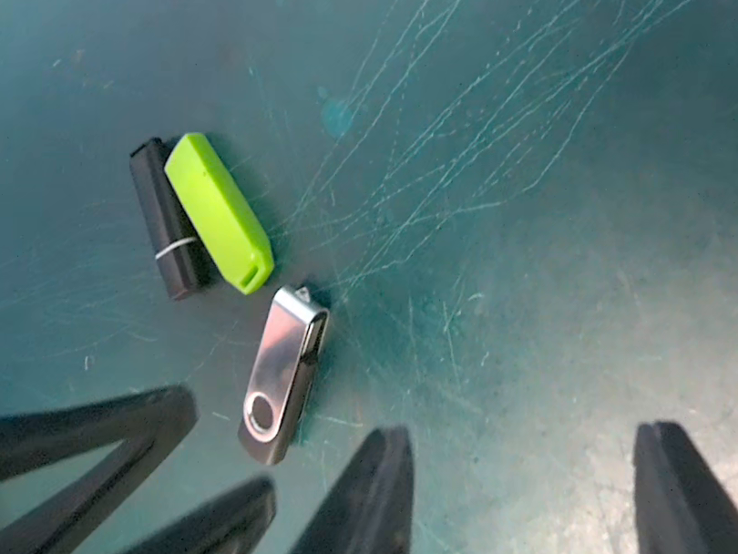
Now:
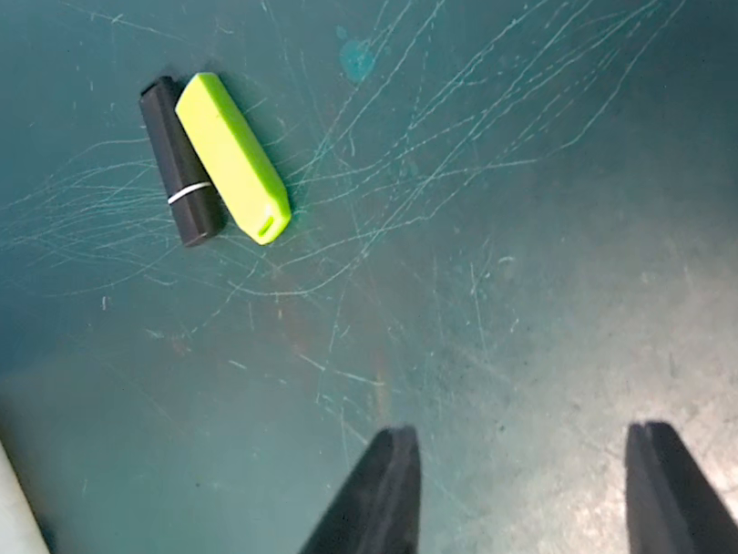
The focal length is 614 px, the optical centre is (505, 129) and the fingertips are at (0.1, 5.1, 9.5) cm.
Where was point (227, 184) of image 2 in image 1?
[213, 238]
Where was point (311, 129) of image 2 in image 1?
[294, 183]
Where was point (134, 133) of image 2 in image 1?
[123, 193]
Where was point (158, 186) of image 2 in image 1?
[145, 243]
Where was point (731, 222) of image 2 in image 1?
[672, 252]
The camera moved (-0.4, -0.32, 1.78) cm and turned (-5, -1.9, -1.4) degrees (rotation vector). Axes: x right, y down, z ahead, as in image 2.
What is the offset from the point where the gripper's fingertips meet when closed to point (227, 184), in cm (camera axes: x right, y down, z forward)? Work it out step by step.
Match in image 1: (213, 238)
Lens distortion: small, but non-square pixels can throw off triangulation
Estimated depth ≈ 20.8 cm
Right of the camera ≈ -9.4 cm
Down from the camera ≈ 1.7 cm
From the fingertips = (right, down, depth) - fingertips = (-9.4, 1.7, 20.8) - (0.1, 5.1, 9.5) = (-9.5, -3.4, 11.3) cm
Is that point where the fingertips would close? no
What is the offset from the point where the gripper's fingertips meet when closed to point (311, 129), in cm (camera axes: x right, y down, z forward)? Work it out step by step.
Match in image 1: (294, 183)
Lens distortion: small
Without the rotation = (294, 183) rotated by (5, 1.9, 1.4) degrees = (317, 124)
Shift in x = 317 - 311 = 6 px, too small to triangulate
Estimated depth ≈ 19.8 cm
Right of the camera = (x - centre x) × depth / focal length = (311 - 505) × 19.8 / 614 = -6.3 cm
Down from the camera = (y - centre y) × depth / focal length = (129 - 129) × 19.8 / 614 = 0.0 cm
From the fingertips = (right, down, depth) - fingertips = (-6.3, 0.0, 19.8) - (0.1, 5.1, 9.5) = (-6.4, -5.1, 10.3) cm
Is that point where the fingertips would close? no
